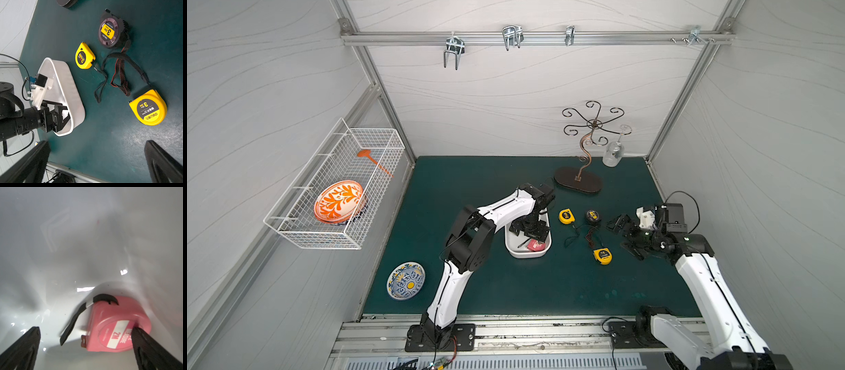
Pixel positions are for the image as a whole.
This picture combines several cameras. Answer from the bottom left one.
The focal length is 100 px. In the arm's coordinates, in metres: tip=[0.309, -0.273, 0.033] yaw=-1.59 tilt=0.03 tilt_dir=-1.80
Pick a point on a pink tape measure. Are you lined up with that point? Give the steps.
Pink tape measure: at (115, 326)
Spot straight below the gripper: (86, 320)
Error right in the image ≈ 0.026 m
Error up in the image ≈ 0.009 m (as if seen from straight overhead; perspective puts the point's pixel below the landing spot)
Image right, in the arm's axes = (cos(yaw), sin(yaw)) = (cos(-1.59), sin(-1.59)) = (-0.019, -1.000)
Image up, in the arm's axes = (-sin(yaw), cos(yaw)) = (1.000, -0.019)
Move = error right × image right + error up × image up = 0.026 × (-0.019, -1.000) + 0.009 × (1.000, -0.019) = (0.009, -0.026) m
Goal = tip + move = (0.309, -0.273) + (0.009, -0.026) = (0.318, -0.299) m
Length of the move = √(0.009² + (-0.026)²) = 0.028 m
Lined up (within 0.02 m)? 0.028 ≥ 0.02, so no
